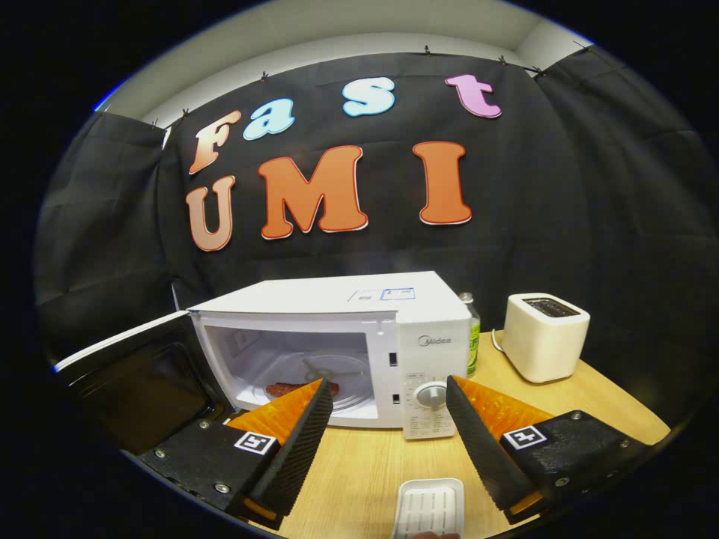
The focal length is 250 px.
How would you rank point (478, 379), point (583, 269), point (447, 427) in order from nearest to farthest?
point (447, 427)
point (478, 379)
point (583, 269)

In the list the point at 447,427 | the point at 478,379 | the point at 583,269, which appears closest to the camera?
the point at 447,427

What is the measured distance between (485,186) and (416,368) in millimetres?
650

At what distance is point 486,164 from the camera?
1.992ft

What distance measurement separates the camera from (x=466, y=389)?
11.4 cm

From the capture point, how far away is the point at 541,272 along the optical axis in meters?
0.61

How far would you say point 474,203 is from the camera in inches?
24.87

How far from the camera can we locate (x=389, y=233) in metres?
0.69

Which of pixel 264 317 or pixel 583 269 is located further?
pixel 583 269

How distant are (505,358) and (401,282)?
35.1 centimetres

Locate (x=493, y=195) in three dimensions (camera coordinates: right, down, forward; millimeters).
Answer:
(402, -262, 617)

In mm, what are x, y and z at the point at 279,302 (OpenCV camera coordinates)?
(-124, 56, 351)

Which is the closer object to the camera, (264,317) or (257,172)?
(264,317)

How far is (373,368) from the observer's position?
0.903 feet

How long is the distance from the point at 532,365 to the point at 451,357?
0.902 ft

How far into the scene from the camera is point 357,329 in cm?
27.6

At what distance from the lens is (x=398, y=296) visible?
1.076 ft

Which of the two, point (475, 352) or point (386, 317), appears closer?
point (386, 317)

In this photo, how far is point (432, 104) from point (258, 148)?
638 mm

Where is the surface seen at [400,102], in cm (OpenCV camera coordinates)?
(11.9, -65.4, 62.4)

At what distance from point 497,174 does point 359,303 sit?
2.139 ft

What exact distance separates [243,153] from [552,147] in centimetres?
113.9

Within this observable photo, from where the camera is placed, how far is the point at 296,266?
74.7 cm
